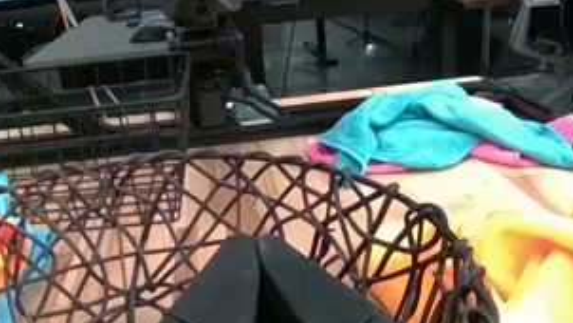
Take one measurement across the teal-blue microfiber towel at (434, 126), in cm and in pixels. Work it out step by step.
Real span ≈ 22.0 cm
Endpoints: (332, 128), (541, 124)
Span in the image = √((541 − 332)² + (128 − 124)²) = 209 px
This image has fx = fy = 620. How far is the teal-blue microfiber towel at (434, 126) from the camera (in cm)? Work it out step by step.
Depth = focal length × real span ÷ span in the image = 620 × 22.0 ÷ 209 = 65.3 cm
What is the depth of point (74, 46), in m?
1.335
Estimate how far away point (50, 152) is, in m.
0.769
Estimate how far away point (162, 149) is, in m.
0.761
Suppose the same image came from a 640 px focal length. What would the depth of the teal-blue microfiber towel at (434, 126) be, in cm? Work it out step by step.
Depth = focal length × real span ÷ span in the image = 640 × 22.0 ÷ 209 = 67.4 cm
